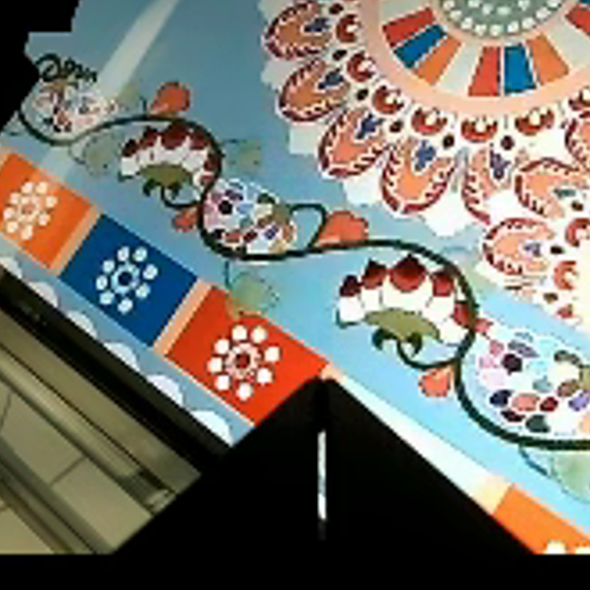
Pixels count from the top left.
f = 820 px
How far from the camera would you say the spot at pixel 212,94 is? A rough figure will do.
Approximately 0.80 m
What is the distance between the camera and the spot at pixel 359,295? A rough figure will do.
Approximately 0.69 m
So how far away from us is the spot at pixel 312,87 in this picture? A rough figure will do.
Approximately 0.77 m
